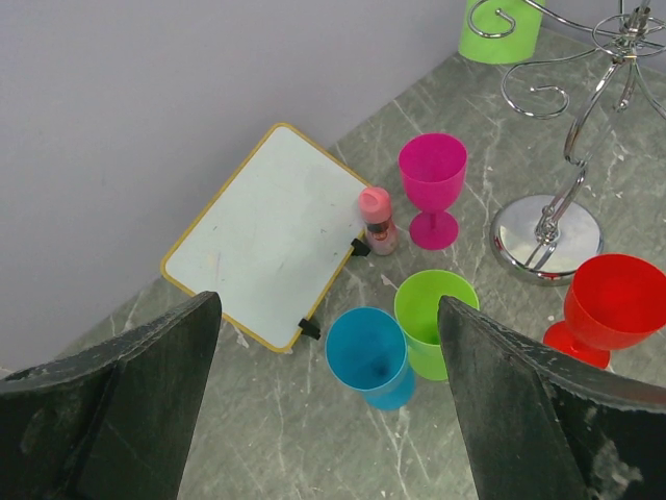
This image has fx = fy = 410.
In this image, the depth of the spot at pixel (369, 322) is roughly 0.444m.
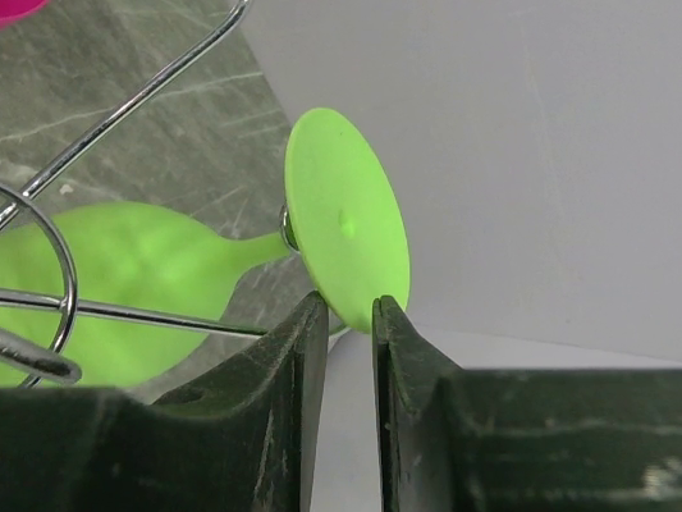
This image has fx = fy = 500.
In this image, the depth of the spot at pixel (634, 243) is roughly 0.447m.
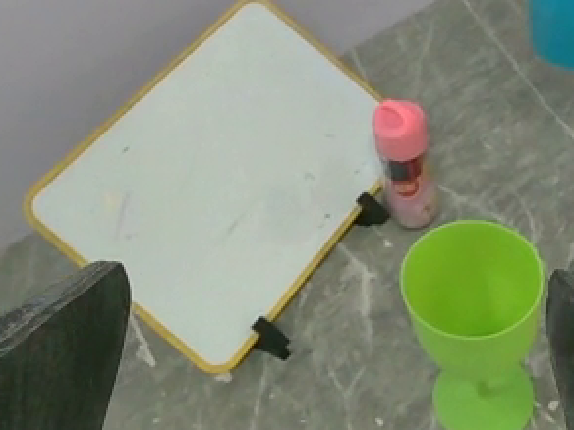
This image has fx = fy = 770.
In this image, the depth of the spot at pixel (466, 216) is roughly 0.678m.
